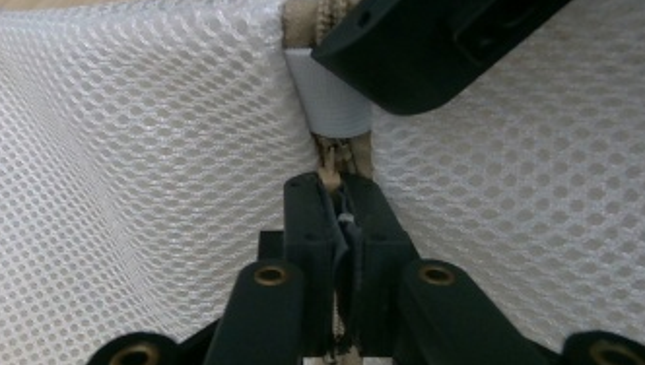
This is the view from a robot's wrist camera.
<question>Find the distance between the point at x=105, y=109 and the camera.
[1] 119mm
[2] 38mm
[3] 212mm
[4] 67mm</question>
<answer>1</answer>
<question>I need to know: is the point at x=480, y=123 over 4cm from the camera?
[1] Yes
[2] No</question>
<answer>1</answer>
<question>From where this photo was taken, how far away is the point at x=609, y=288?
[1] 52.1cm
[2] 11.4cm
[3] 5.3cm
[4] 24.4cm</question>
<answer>2</answer>
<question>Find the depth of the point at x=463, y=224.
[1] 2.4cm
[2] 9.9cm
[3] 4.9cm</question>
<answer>2</answer>
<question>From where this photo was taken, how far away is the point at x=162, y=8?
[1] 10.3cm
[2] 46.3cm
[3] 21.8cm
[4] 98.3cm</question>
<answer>1</answer>
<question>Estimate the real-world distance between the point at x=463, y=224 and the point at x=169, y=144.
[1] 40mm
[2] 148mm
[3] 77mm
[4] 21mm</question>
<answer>3</answer>
